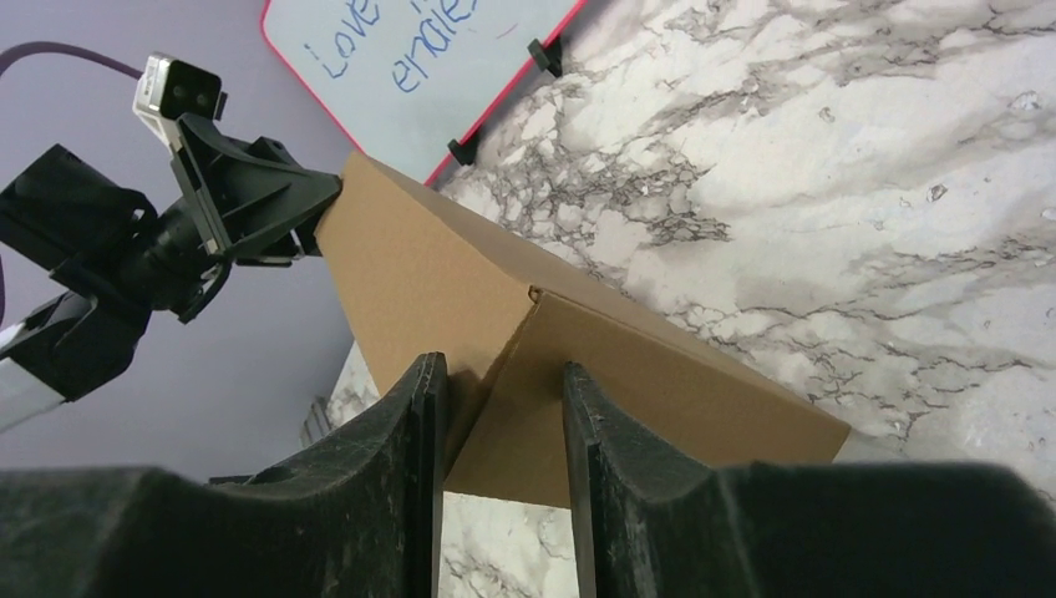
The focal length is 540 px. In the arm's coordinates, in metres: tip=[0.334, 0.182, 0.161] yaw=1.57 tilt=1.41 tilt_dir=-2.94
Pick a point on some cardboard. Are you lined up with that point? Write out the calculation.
Cardboard: at (452, 289)
Spot straight below the gripper: (512, 370)
Error right in the image ≈ -0.011 m
Error up in the image ≈ 0.025 m
Image right, in the arm's axes = (cos(yaw), sin(yaw)) = (cos(1.57), sin(1.57)) = (0.001, 1.000)
Image up, in the arm's axes = (-sin(yaw), cos(yaw)) = (-1.000, 0.001)
Move = error right · image right + error up · image up = -0.011 · (0.001, 1.000) + 0.025 · (-1.000, 0.001) = (-0.025, -0.011) m
Goal = tip + move = (0.334, 0.182) + (-0.025, -0.011) = (0.309, 0.171) m
Distance to move = √((-0.025)² + (-0.011)²) = 0.027 m
Lined up (within 0.02 m)? 0.027 ≥ 0.02, so no
